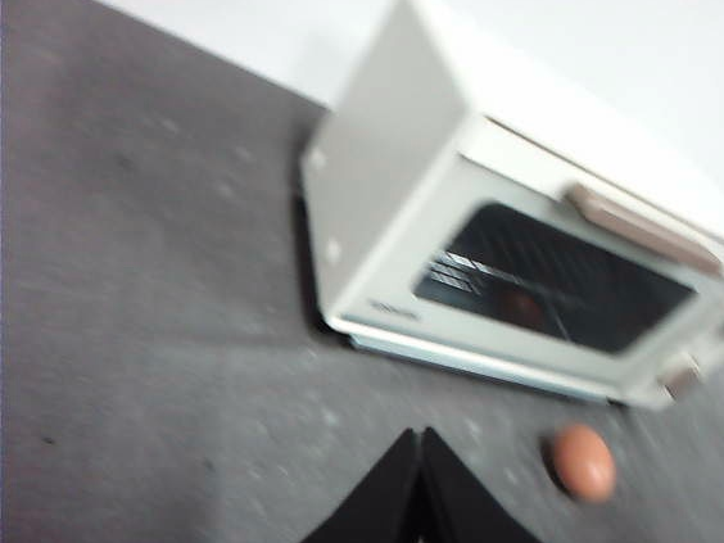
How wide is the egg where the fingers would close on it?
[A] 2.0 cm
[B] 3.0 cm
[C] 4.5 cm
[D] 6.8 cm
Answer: C
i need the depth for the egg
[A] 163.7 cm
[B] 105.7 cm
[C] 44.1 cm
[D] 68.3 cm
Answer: C
